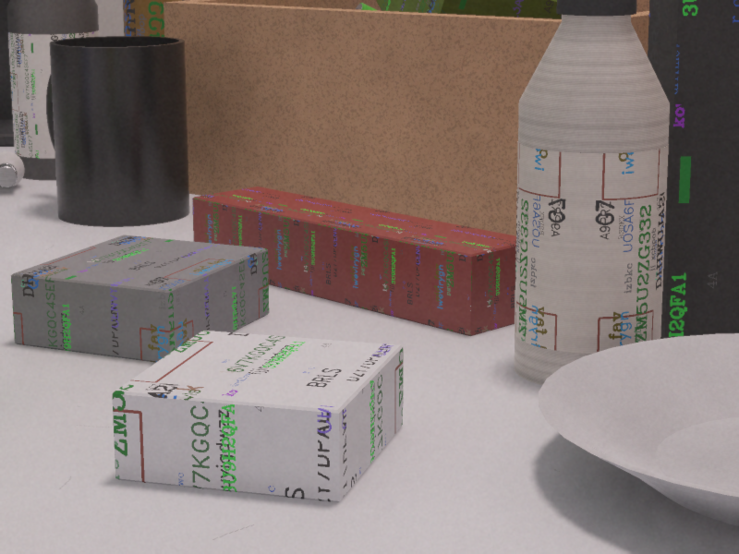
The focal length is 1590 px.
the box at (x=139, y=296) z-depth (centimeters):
64.3
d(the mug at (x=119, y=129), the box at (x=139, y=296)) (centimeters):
27.8
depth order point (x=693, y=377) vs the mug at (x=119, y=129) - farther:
mug at (x=119, y=129)
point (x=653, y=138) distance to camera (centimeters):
59.3
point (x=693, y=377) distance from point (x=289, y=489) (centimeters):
16.5
